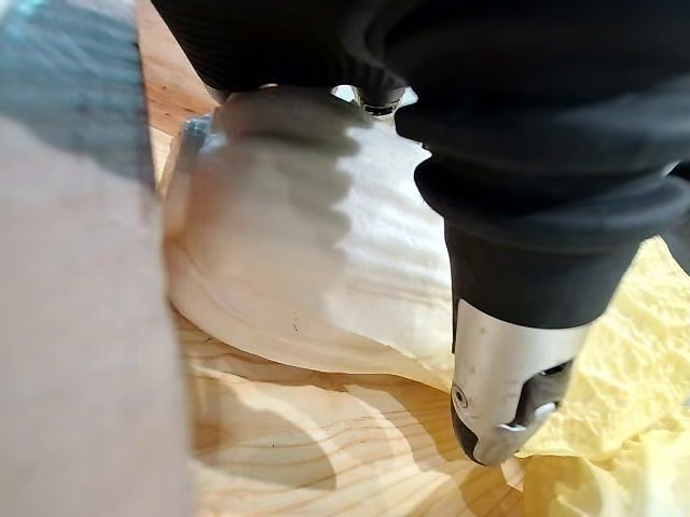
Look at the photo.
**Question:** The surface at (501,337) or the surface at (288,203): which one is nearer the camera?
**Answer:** The surface at (501,337) is closest.

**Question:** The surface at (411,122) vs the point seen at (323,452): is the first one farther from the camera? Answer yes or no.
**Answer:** No

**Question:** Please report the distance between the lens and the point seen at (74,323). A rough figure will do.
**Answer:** Looks like 4 inches.

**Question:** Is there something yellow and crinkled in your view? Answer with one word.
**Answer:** Yes

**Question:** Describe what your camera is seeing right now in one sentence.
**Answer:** A black, ribbed gripper part with a metal tip is beside a smooth whitish object on a light wooden surface, with crinkled yellow material on the right and a blurry pale shape close to the camera on the left.

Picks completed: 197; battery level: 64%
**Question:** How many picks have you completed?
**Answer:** 197 picks

